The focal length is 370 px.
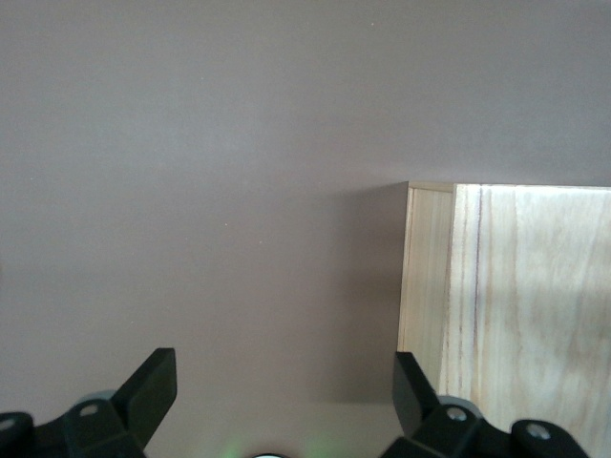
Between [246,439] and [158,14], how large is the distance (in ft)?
2.503

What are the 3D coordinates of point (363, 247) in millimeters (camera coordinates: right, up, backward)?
(95, -25, -642)

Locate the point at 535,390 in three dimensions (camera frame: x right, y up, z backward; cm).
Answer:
(27.9, -19.4, -45.1)

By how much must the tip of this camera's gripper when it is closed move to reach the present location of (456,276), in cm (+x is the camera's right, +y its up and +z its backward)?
(18.3, 1.2, -26.6)

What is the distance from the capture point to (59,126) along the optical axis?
61.9cm

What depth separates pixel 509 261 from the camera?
0.427 metres

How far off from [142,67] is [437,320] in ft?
1.958

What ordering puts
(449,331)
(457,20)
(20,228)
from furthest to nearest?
1. (20,228)
2. (457,20)
3. (449,331)

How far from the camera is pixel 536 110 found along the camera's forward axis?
0.606 meters

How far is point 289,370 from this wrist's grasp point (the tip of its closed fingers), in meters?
0.547

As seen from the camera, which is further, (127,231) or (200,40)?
(127,231)

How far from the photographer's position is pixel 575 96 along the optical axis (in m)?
0.602

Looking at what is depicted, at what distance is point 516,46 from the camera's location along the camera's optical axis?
59.2 cm

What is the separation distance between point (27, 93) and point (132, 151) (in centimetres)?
19.5

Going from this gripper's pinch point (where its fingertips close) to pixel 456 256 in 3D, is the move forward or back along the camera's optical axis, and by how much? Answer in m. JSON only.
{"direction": "forward", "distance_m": 0.262}

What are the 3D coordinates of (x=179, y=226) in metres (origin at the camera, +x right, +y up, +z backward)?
(-0.223, 0.011, -0.642)

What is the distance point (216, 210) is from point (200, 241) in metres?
0.062

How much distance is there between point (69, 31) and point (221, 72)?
0.841ft

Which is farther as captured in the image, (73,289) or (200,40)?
(73,289)

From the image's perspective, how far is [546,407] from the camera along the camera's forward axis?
0.454m

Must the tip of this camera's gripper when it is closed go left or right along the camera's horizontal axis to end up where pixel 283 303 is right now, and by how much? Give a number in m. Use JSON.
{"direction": "left", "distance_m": 0.035}

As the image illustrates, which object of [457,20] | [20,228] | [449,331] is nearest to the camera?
[449,331]

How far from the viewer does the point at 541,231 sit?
421mm

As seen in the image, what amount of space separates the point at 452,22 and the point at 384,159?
24.2 cm

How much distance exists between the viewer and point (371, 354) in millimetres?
670

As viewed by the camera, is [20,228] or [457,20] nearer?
[457,20]

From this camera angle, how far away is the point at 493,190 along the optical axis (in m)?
0.416
